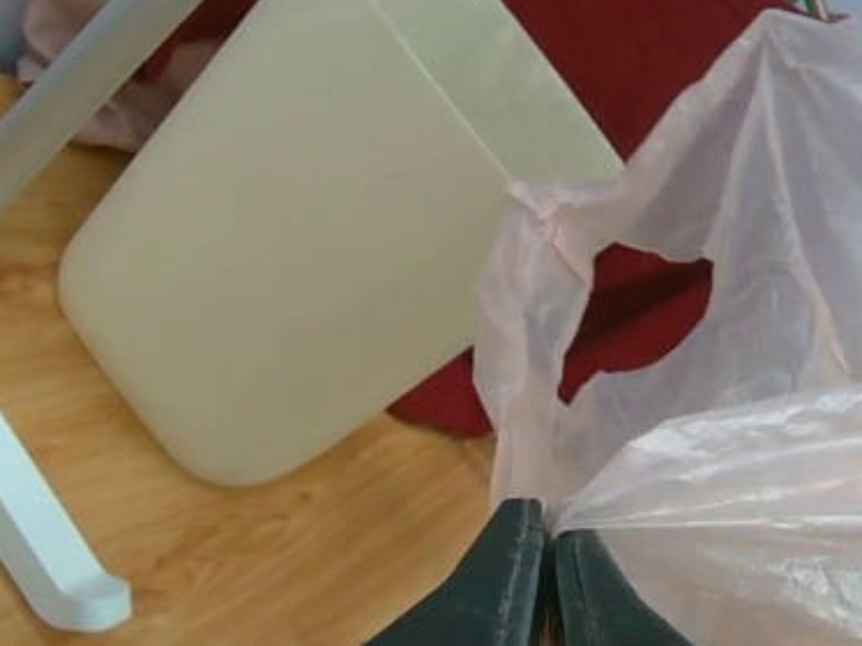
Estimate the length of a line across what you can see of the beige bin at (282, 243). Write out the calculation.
Physical size ≈ 32.9 cm
Opposite edges: (147, 426), (502, 7)
Size in the image = sqrt((502 - 147)^2 + (426 - 7)^2) = 549 px
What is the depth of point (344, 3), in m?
0.439
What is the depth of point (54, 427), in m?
0.510
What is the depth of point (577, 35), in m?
0.625
